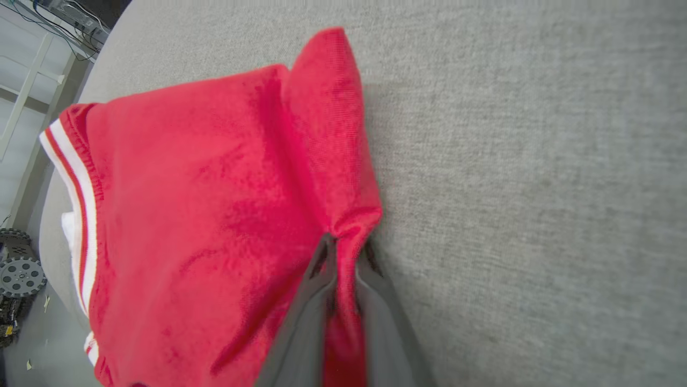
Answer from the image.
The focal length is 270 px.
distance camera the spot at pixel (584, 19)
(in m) roughly 0.074 metres
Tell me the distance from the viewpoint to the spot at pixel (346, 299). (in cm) roughly 7.4 centimetres
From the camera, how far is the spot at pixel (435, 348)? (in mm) roughly 73 millimetres
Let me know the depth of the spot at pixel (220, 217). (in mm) roughly 93 millimetres
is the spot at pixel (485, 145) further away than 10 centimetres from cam no
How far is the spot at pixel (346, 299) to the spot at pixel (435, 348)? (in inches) roughly 1.1 inches
